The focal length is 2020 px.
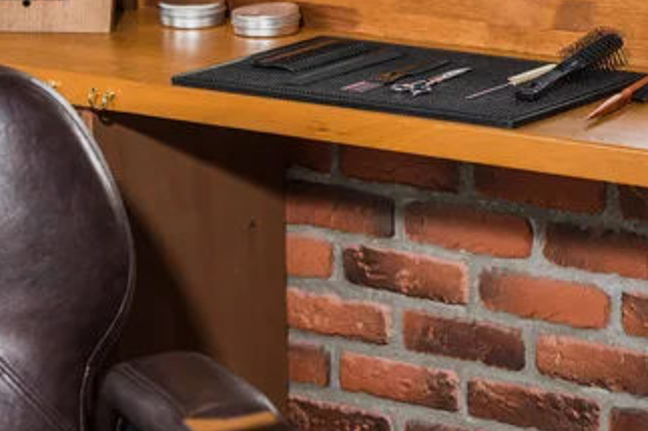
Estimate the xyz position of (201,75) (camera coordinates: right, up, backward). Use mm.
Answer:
(-162, 186, -2669)

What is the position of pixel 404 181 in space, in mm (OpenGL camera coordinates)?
(122, 52, -3073)

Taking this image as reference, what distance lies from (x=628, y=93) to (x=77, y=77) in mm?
736

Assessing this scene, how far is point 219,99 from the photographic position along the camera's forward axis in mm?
2611

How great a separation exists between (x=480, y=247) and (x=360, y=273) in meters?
0.23

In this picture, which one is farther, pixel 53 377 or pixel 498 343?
pixel 498 343

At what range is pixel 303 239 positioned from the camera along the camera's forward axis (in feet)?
10.5

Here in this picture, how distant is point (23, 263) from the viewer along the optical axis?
91.8 inches

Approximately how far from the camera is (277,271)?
3186 millimetres

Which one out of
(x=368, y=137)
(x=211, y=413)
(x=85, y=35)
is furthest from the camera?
(x=85, y=35)

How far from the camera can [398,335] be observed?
316cm

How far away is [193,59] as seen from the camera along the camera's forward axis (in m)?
2.81

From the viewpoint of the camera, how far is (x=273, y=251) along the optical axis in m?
3.16

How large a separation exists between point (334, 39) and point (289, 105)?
387mm

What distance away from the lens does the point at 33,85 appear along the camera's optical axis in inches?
92.9

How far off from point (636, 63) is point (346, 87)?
17.1 inches

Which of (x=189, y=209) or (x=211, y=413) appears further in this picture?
(x=189, y=209)

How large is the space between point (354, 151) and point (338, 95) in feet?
1.82

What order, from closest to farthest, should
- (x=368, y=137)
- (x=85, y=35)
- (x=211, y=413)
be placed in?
(x=211, y=413) → (x=368, y=137) → (x=85, y=35)

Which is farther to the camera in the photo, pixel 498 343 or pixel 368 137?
pixel 498 343

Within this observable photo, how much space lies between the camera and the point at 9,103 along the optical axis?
2334 millimetres

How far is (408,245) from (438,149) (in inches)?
25.9

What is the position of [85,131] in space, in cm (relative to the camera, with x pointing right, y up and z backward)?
(-28, 10, -237)
